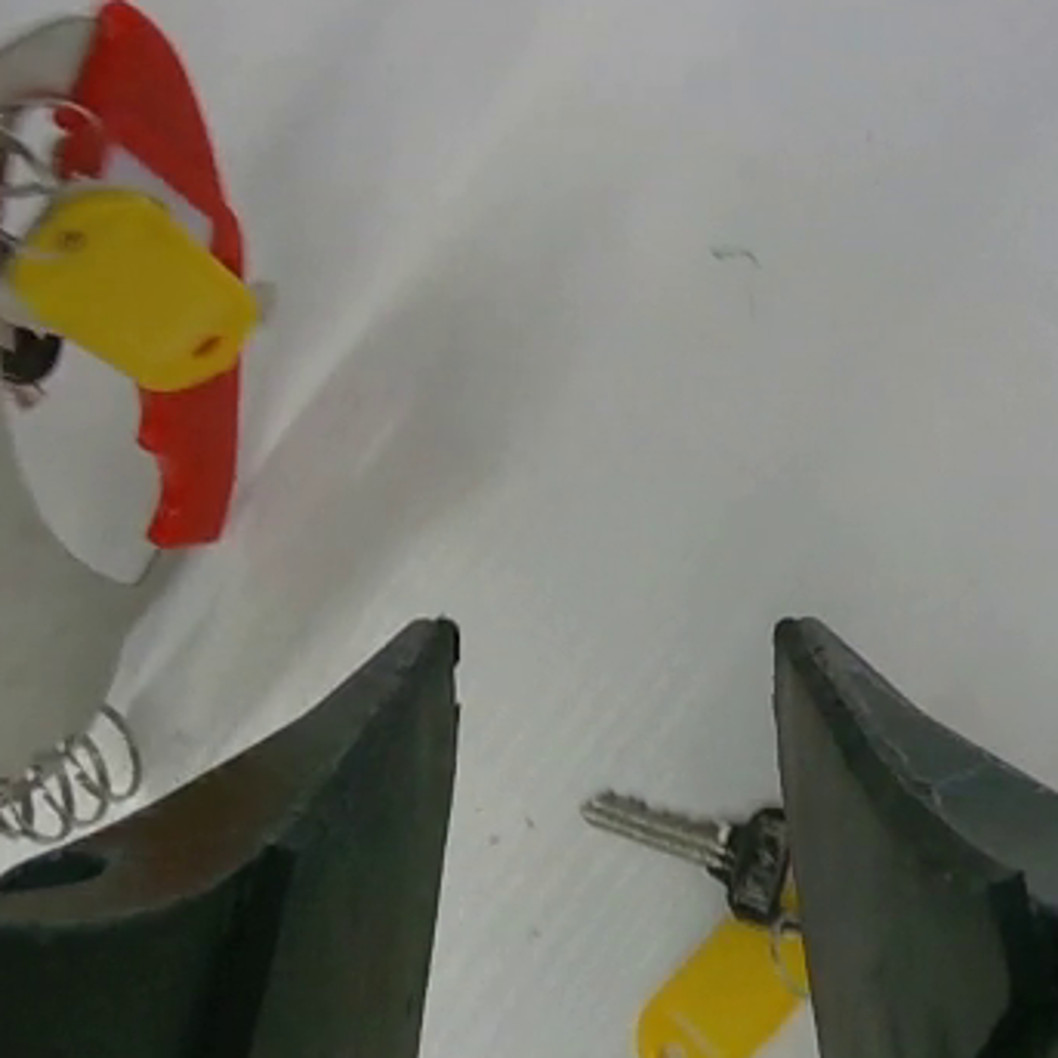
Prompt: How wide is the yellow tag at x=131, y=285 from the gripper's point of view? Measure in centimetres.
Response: 2.4cm.

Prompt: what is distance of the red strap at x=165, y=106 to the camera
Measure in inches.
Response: 7.1in.

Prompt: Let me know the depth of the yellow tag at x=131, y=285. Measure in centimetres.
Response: 17.9cm.

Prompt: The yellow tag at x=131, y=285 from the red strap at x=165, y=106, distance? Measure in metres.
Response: 0.027m.

